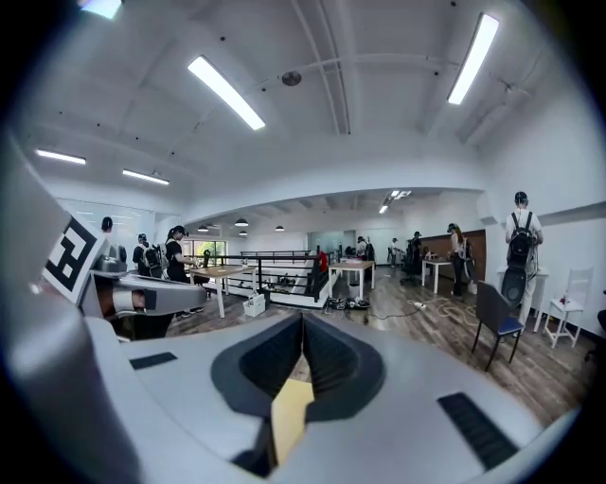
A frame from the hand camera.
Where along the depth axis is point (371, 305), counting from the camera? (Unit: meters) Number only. 2.507
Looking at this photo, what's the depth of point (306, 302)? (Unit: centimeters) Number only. 267.9
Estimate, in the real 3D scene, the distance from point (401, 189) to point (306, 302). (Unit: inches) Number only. 110.4
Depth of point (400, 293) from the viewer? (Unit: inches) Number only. 119.0
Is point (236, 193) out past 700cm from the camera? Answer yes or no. no
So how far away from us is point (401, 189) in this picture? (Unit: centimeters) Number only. 221.1
